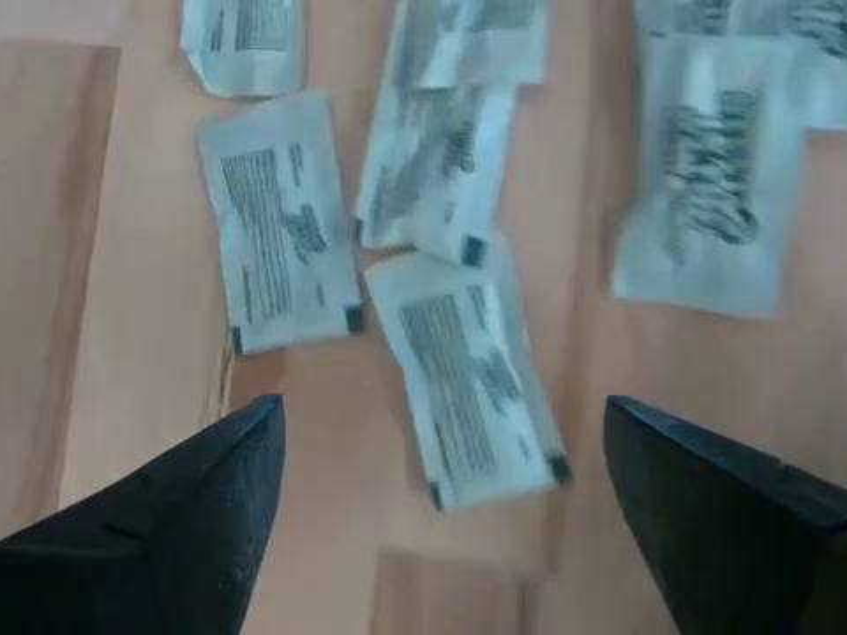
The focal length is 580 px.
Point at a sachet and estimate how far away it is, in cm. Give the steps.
Position in the image: (468, 381)
Edges: (433, 256), (503, 497)
Apparent size = sqrt((503 - 433)^2 + (497 - 256)^2) = 251 px
Actual size: about 6.0 cm
Depth = focal length * actual size / apparent size = 580 * 6.0 / 251 = 13.9 cm
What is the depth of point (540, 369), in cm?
13.9
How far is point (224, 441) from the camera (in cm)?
8.5
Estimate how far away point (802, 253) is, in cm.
13.2
